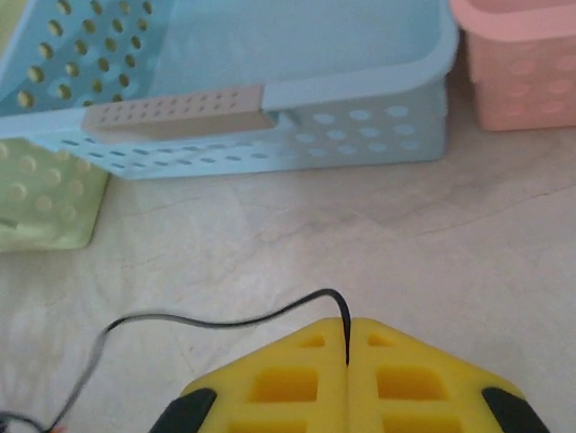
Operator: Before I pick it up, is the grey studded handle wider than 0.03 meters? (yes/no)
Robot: no
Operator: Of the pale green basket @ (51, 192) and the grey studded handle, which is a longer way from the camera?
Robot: the pale green basket
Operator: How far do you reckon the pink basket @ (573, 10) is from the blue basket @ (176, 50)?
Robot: 0.251 meters
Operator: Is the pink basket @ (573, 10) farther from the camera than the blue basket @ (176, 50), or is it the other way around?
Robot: the blue basket
